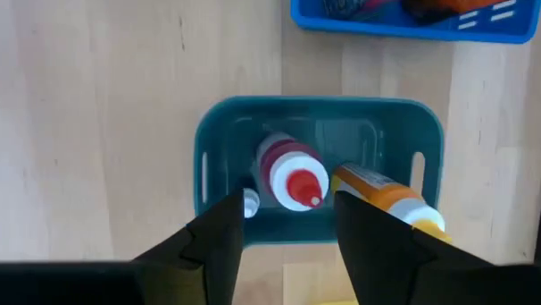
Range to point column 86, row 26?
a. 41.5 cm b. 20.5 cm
b.
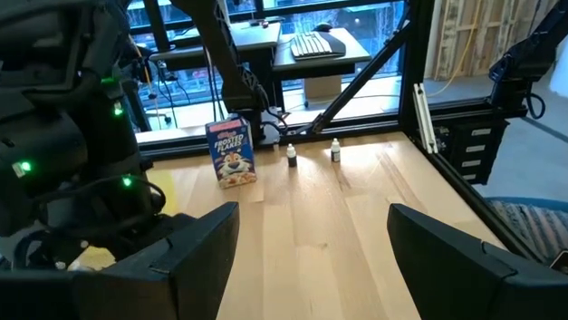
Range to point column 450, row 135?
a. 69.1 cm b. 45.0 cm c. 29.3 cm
a.
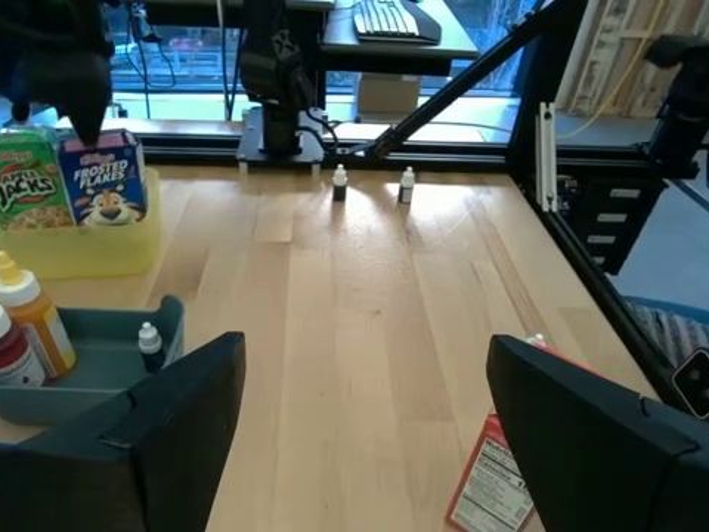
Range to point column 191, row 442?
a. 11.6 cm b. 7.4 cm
b.
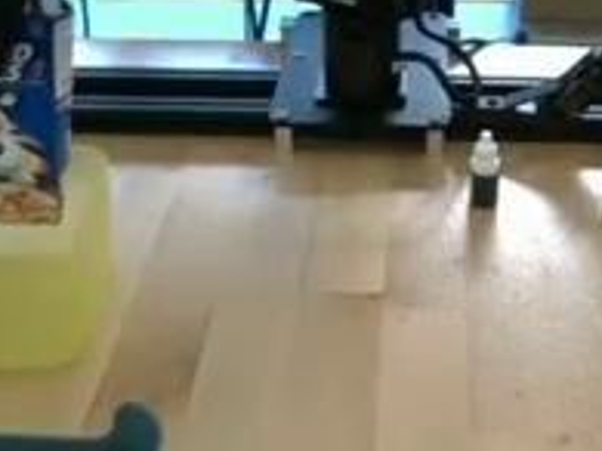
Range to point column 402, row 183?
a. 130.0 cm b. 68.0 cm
b.
